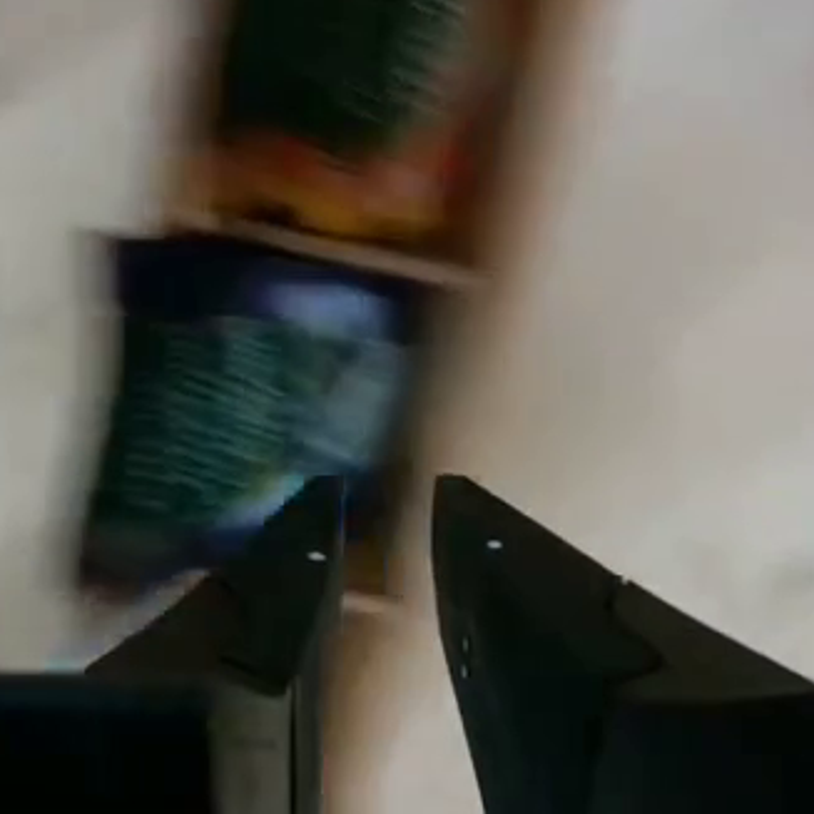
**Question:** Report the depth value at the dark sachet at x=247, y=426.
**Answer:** 168 mm

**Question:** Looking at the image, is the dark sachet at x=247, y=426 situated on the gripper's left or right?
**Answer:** left

